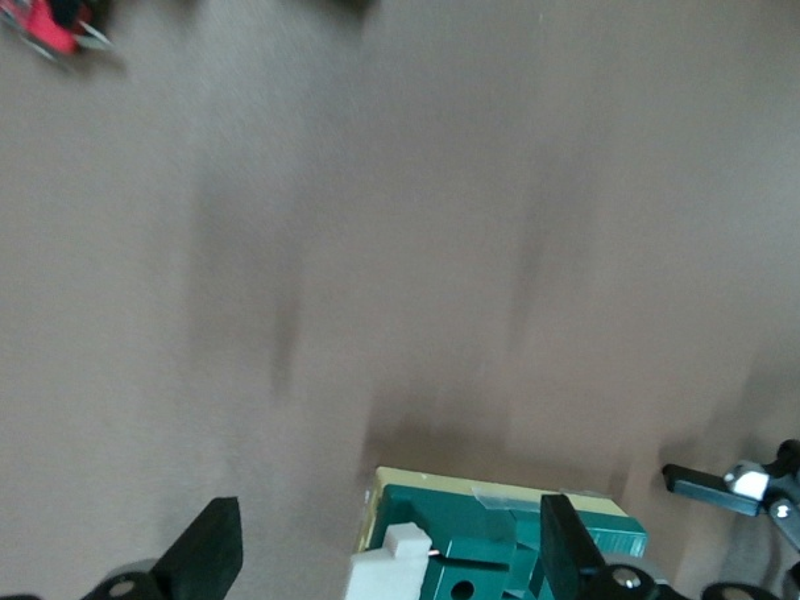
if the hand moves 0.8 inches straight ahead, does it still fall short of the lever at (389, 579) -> Nope
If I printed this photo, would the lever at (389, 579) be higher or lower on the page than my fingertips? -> Lower
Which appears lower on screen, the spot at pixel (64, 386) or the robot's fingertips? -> The robot's fingertips
